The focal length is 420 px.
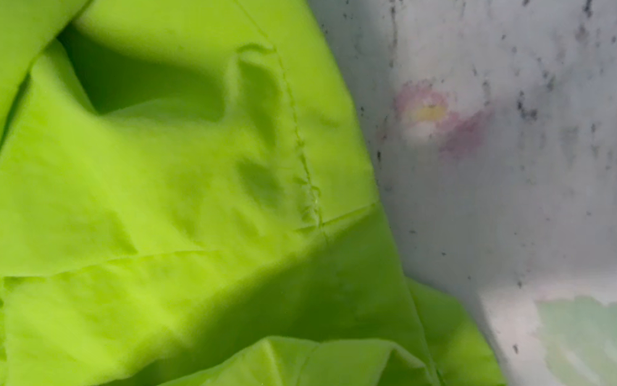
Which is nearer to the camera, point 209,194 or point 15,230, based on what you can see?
point 209,194

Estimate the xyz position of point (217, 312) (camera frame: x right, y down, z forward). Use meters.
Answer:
(-0.030, 0.038, 0.138)

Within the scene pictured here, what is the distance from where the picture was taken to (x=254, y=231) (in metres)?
0.129

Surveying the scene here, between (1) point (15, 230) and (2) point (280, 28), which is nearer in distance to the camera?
(2) point (280, 28)

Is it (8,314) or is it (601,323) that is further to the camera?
(8,314)

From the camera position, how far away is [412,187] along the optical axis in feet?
0.410

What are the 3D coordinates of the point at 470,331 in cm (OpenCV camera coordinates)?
(4.9, 4.0, 12.1)

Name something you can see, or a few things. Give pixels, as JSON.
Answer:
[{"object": "hem", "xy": [343, 370]}]

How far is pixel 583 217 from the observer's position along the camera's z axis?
11.1 centimetres

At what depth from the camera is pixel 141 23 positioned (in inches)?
5.22

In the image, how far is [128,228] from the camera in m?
0.137

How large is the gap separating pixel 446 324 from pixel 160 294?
0.095 m

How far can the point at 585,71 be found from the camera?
0.353 ft

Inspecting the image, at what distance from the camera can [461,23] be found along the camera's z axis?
11.6cm

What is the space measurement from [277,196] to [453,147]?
5.3 cm

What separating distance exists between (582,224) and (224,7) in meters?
0.114

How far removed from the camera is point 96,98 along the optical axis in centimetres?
14.2

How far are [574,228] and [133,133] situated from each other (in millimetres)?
127
